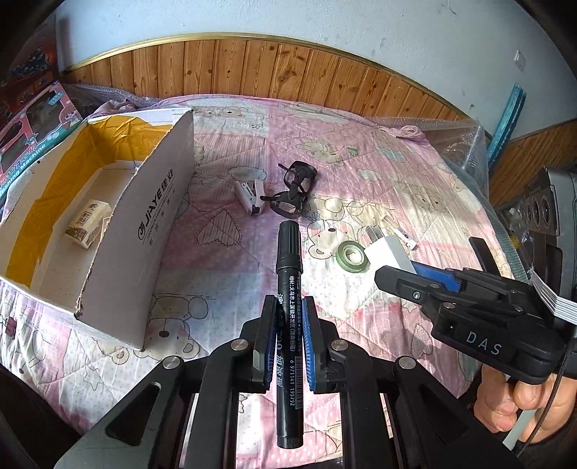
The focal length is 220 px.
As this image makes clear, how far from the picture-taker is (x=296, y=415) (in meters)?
0.083

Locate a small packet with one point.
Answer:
(87, 224)

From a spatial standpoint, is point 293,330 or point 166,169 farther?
point 166,169

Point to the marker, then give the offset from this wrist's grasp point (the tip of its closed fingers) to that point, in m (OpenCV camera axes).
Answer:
[289, 307], offset (0.001, -0.003, -0.020)

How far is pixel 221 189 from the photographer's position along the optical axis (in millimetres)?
337

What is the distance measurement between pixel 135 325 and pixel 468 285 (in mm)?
301

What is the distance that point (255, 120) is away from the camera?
509 millimetres

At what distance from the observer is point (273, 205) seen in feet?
1.016

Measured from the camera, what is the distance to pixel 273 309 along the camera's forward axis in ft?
0.337

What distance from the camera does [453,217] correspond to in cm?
45.3

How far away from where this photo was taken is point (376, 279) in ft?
0.498

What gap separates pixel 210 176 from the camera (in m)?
0.353

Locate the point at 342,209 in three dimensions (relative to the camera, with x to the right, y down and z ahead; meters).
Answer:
(0.091, -0.060, 0.366)

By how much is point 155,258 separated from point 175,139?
0.484 feet

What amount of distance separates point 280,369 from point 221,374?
0.151 ft

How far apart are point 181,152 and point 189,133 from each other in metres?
0.042

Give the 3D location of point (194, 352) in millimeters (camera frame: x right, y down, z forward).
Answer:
(-99, 113, 197)

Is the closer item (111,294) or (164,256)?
(111,294)

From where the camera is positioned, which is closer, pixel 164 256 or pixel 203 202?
pixel 164 256
